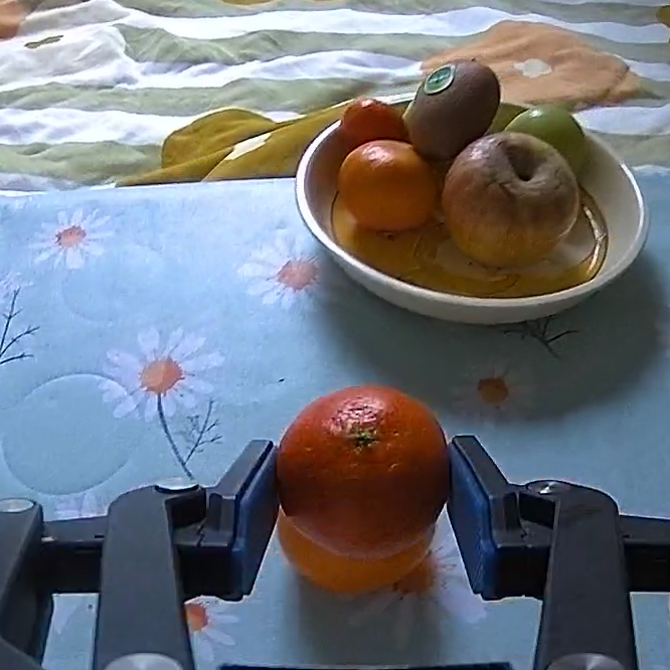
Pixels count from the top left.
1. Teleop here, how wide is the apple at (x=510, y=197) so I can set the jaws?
A gripper closing on the apple at (x=510, y=197) needs an opening of about 73 millimeters.
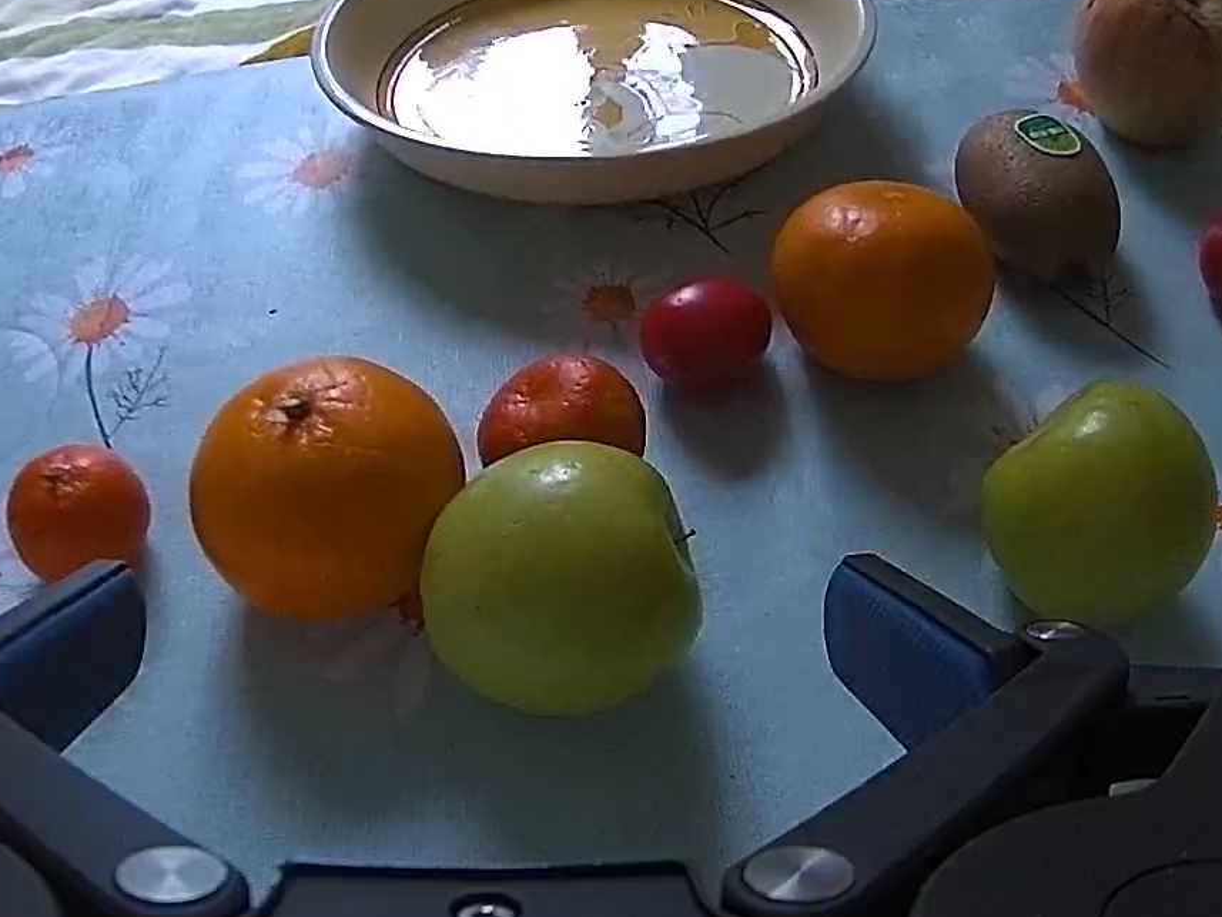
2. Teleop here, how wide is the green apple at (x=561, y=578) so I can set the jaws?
A gripper closing on the green apple at (x=561, y=578) needs an opening of about 51 millimeters.
